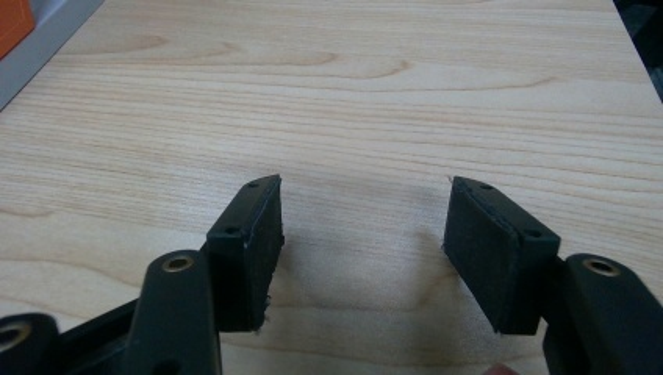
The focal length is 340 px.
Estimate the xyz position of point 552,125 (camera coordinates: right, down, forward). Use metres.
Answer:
(0.090, -0.025, 0.136)

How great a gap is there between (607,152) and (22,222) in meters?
0.213

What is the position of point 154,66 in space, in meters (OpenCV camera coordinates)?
(-0.081, -0.055, 0.155)

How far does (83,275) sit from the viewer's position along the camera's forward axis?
10.5 centimetres

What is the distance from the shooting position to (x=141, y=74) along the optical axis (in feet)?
0.500

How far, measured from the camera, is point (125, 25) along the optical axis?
0.170m

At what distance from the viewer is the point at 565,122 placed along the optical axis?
0.451 ft

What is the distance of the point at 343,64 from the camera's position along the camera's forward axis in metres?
0.155

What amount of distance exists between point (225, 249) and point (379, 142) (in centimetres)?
8.2

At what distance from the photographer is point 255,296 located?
0.233 ft

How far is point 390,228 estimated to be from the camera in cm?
11.4

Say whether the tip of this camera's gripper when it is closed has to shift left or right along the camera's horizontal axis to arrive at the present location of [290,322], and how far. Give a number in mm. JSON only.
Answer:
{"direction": "left", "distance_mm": 21}

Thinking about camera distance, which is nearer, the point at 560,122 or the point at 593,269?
the point at 593,269

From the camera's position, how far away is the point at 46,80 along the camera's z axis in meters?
0.150

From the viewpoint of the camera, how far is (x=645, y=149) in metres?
0.130

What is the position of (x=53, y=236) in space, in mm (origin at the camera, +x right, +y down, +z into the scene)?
(-92, 16, 112)

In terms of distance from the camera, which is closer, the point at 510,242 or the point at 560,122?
the point at 510,242

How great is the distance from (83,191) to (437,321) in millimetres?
127

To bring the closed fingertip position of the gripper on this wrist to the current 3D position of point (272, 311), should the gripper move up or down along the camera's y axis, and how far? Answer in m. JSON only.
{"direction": "down", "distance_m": 0.030}

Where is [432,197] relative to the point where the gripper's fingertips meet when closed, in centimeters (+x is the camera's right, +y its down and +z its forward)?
(2.7, -0.3, 0.8)

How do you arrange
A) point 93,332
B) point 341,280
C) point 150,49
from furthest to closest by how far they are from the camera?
point 150,49 > point 341,280 > point 93,332

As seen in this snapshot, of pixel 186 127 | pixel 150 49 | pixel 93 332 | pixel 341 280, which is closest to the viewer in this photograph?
pixel 93 332

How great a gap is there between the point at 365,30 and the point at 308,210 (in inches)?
4.05

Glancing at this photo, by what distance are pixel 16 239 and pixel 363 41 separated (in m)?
0.157

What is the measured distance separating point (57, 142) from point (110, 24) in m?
0.077

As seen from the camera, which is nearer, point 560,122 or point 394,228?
point 394,228

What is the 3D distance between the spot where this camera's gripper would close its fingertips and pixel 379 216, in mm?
9
